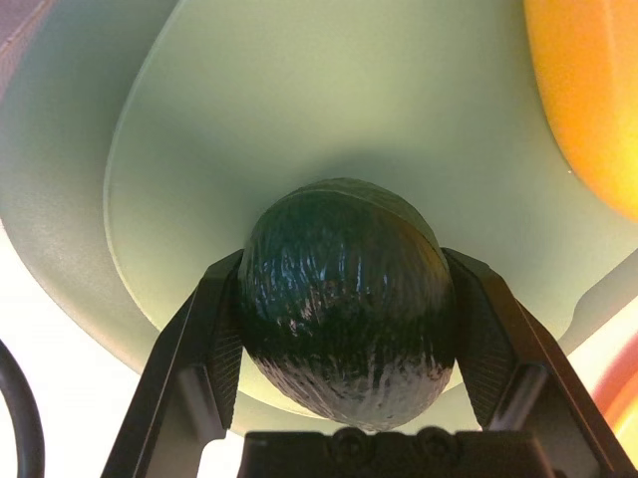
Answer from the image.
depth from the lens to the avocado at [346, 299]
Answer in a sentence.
The avocado at [346, 299] is at a depth of 89 millimetres.

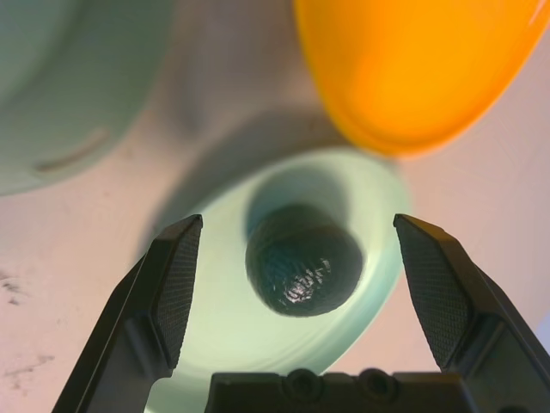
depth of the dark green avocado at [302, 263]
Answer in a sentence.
The dark green avocado at [302, 263] is at a depth of 166 millimetres.

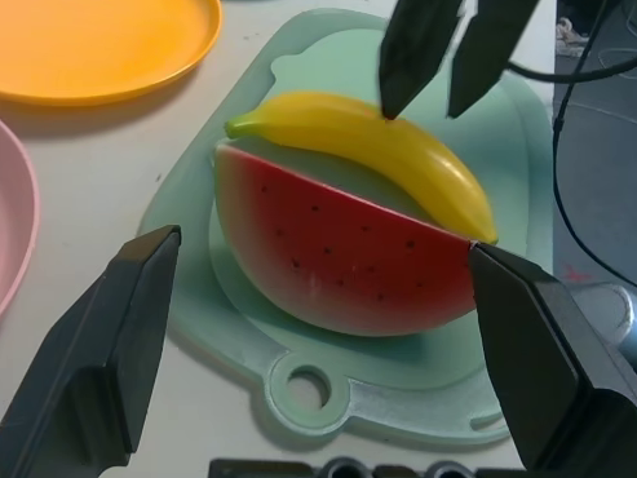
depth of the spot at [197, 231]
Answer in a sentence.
The spot at [197, 231] is at a depth of 254 millimetres.

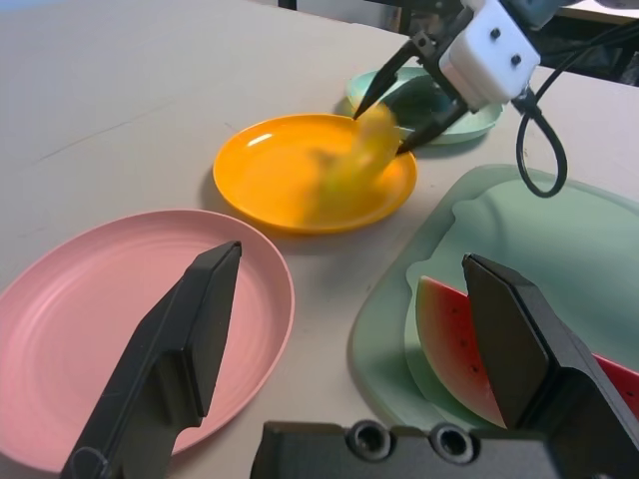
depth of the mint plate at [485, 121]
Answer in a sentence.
The mint plate at [485, 121] is at a depth of 492 millimetres.

